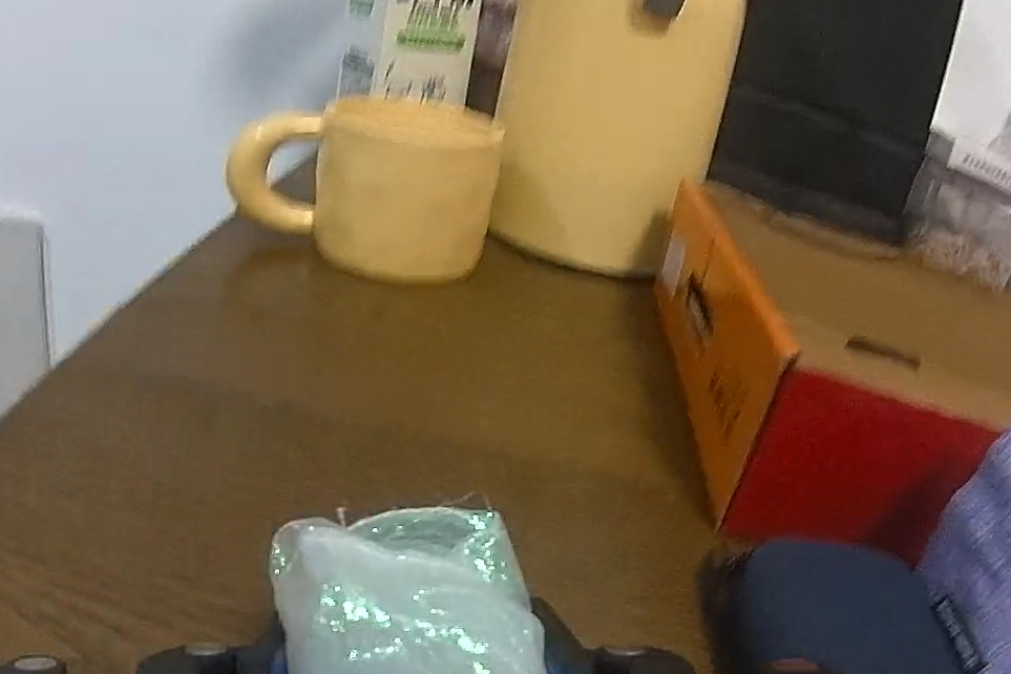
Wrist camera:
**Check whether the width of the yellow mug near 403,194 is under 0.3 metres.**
Yes

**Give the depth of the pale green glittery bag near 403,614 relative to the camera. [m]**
Close to 0.117 metres.

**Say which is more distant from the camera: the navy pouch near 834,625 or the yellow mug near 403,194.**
It's the yellow mug.

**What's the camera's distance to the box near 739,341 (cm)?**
Around 26.9 centimetres.

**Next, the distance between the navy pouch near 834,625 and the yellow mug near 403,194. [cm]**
They're about 27.7 centimetres apart.

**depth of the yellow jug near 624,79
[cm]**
Somewhere near 39.2 centimetres.

